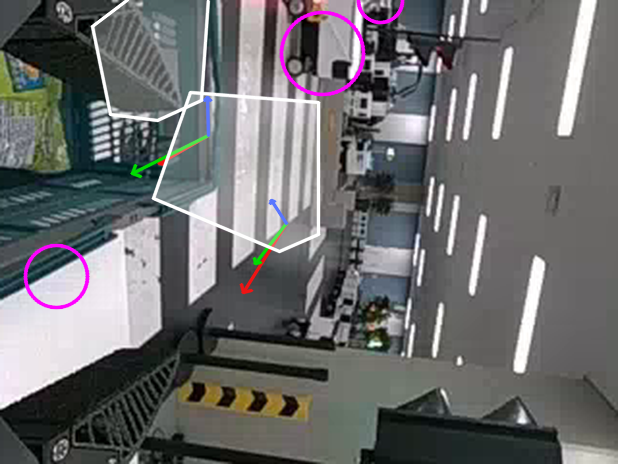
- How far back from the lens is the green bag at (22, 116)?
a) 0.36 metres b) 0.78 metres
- a)
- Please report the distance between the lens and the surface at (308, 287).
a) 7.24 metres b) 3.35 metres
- a)
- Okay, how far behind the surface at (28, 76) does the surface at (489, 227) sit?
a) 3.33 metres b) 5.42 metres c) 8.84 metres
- b)
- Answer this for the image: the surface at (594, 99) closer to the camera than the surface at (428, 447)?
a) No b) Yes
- a)
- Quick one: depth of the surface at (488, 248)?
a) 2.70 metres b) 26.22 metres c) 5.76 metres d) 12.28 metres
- c)
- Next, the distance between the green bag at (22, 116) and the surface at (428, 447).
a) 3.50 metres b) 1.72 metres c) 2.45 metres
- b)
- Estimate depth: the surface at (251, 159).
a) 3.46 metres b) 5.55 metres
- a)
